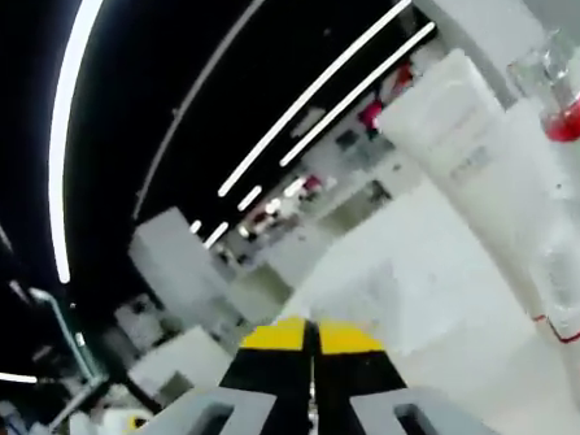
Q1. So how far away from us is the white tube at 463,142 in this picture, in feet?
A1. 0.3

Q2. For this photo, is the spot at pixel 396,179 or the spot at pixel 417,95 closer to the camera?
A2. spot at pixel 417,95

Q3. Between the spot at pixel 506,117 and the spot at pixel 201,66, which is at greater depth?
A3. spot at pixel 201,66

